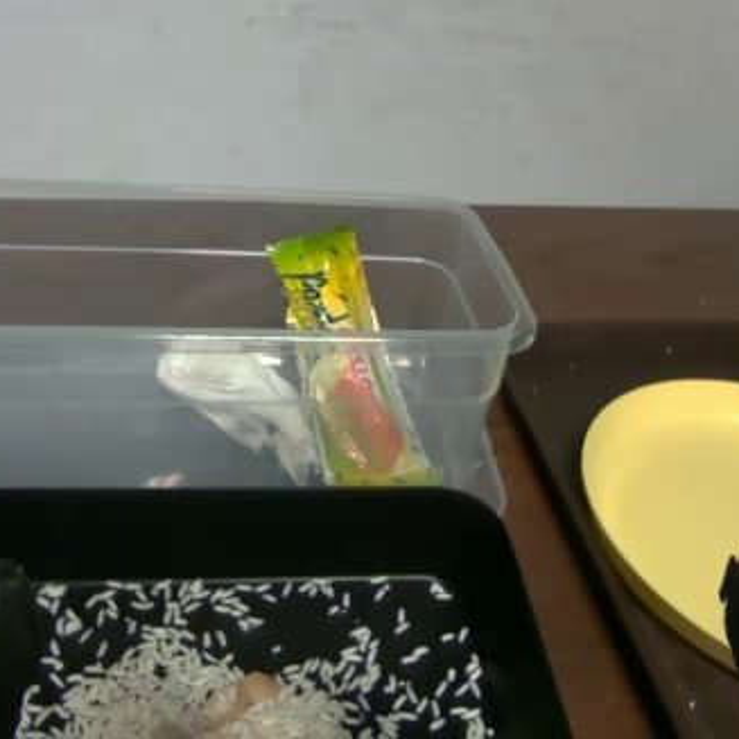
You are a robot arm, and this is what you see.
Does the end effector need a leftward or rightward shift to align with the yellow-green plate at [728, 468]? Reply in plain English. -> Aligning the TCP with the yellow-green plate requires a shift to the right.
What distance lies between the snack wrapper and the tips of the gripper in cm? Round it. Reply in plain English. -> The straight-line distance between the gripper tips and the snack wrapper is 20 cm.
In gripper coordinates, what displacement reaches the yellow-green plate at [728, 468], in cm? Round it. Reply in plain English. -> Using the gripper's own axes, the move from the fingertips to the yellow-green plate at [728, 468] is 18 cm right, 15 cm down and 23 cm forward.
